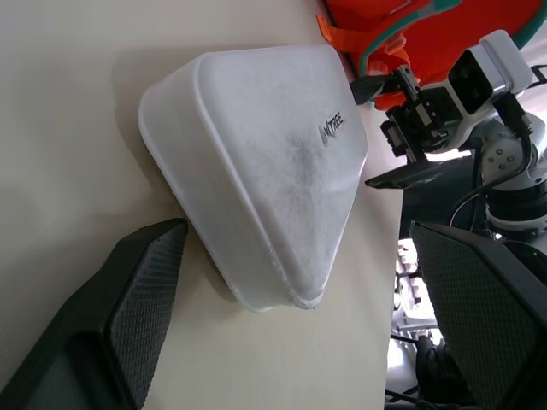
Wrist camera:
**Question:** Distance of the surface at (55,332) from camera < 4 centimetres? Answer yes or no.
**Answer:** no

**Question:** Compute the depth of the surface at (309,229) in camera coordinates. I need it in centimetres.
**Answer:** 10.5 centimetres

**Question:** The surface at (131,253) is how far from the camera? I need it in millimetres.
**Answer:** 71 millimetres

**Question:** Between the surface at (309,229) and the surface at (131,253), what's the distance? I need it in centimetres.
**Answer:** 5.3 centimetres

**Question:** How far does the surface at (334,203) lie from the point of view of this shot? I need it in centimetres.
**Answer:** 13.6 centimetres

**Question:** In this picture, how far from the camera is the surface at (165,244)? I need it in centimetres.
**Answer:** 7.9 centimetres

